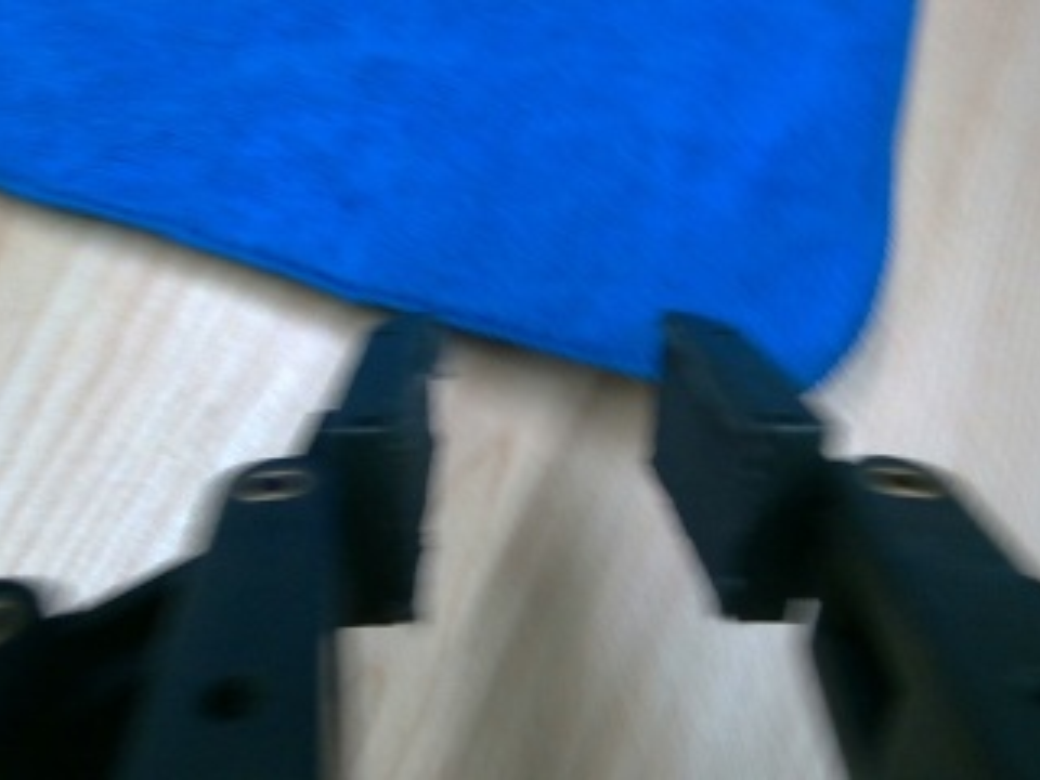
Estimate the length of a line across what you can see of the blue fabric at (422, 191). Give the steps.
Real size ≈ 21.0 cm
Edge pixels: (8, 191), (888, 191)
Apparent size = 888 - 8 = 880 px
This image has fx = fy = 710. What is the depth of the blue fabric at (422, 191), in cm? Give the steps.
Depth = focal length · real size / apparent size = 710 · 21.0 / 880 = 16.9 cm
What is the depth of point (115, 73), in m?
0.184
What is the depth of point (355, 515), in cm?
8.1
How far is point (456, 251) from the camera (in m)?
0.161
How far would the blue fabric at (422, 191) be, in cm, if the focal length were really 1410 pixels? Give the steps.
Depth = focal length · real size / apparent size = 1410 · 21.0 / 880 = 33.6 cm
